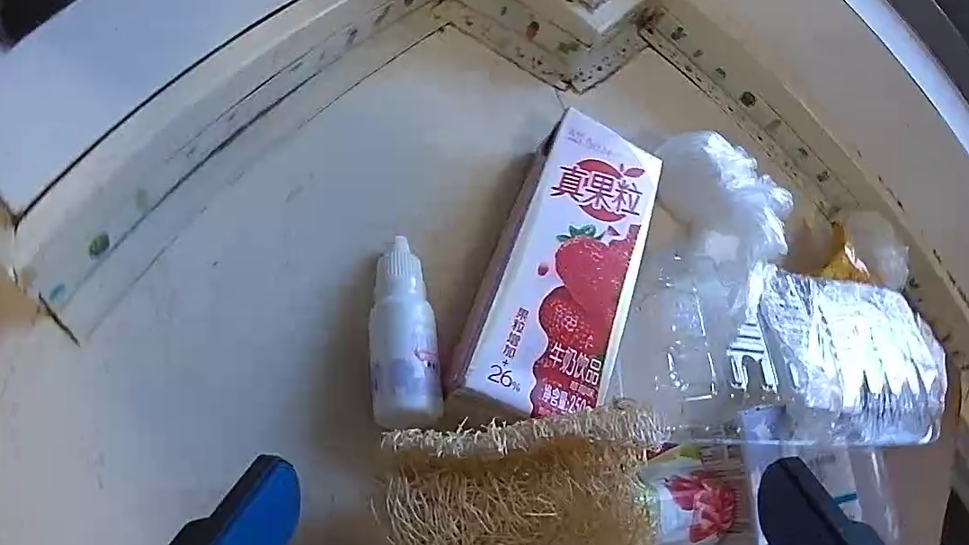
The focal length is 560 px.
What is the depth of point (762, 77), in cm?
32.5
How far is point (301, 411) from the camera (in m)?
0.186
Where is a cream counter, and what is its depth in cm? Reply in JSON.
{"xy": [75, 462], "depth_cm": 14.4}
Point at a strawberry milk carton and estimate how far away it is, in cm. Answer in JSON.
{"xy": [564, 273], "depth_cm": 20.1}
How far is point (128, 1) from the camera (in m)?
0.116
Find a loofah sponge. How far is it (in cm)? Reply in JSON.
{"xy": [515, 494], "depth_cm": 14.6}
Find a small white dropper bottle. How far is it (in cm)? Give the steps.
Location: (401, 340)
Edge pixels: (368, 334), (437, 330)
Apparent size = √((437 - 368)² + (334 - 330)²) = 69 px
True size ≈ 2.4 cm
Distance from the camera = focal length · true size / apparent size = 560 · 2.4 / 69 = 19.5 cm
